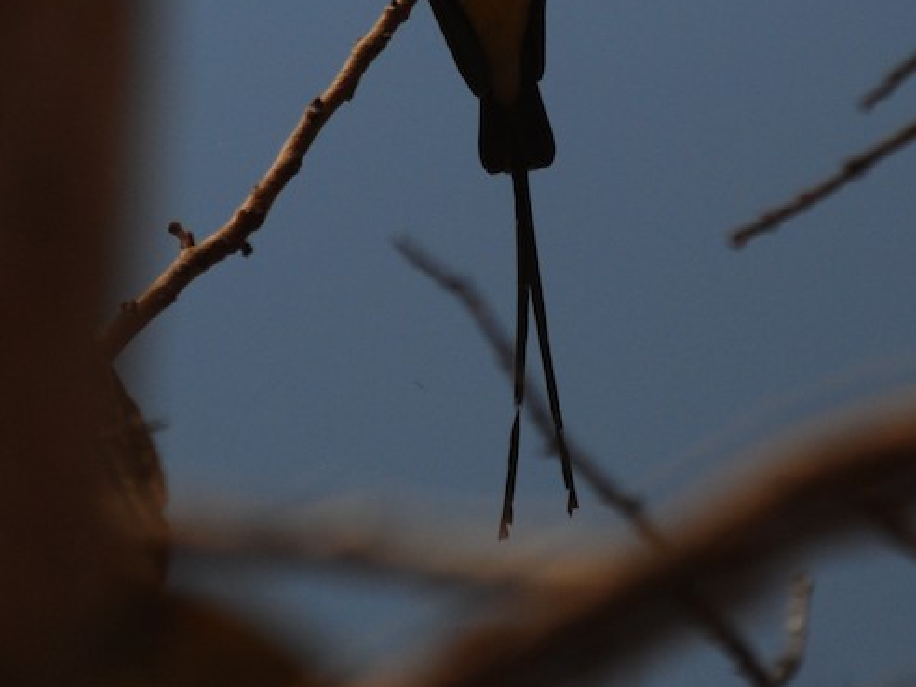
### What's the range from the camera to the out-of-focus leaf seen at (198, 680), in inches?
around 16.1 inches

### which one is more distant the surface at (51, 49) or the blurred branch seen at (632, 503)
the blurred branch seen at (632, 503)

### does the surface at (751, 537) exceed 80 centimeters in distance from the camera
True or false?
false

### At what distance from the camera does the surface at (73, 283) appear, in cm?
around 35.3 centimeters

